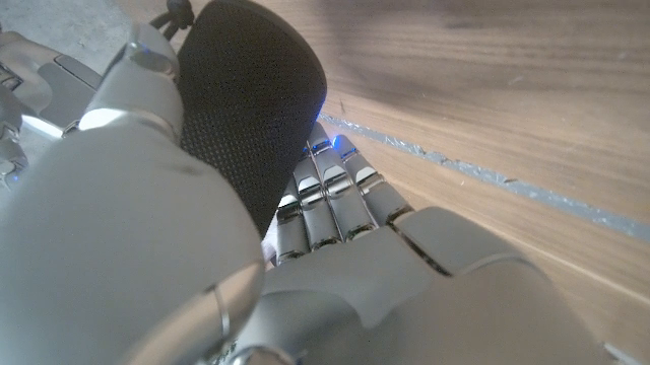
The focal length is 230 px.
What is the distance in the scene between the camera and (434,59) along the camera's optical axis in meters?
0.172

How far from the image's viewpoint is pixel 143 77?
0.252 ft

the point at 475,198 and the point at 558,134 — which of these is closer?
the point at 558,134

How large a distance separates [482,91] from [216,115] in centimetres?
18.2

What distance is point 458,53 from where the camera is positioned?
0.158 meters

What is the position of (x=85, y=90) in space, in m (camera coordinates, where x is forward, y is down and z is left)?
(0.258, -0.101, 0.265)

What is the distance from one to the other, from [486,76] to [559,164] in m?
0.086

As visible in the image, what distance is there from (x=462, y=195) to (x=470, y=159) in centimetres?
6.5

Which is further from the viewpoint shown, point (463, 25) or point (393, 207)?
point (463, 25)

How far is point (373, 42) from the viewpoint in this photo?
196mm

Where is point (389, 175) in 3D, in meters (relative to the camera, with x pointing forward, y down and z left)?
(0.359, -0.017, -0.110)

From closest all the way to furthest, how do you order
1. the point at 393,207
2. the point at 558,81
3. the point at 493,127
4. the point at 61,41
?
the point at 393,207, the point at 558,81, the point at 493,127, the point at 61,41

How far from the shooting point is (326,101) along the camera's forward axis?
31.6cm

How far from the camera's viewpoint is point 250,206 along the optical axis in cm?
11.4

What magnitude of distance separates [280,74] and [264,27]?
0.063 ft

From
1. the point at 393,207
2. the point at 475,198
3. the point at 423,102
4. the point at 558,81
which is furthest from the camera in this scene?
the point at 475,198

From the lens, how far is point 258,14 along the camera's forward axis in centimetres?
10.2

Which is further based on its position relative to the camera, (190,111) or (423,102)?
(423,102)

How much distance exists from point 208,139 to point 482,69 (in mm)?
179

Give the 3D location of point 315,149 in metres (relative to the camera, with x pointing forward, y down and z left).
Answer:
(0.140, -0.022, 0.003)

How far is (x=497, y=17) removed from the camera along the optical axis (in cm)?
13.1

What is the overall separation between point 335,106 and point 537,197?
232 mm

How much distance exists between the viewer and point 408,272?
6.0 centimetres
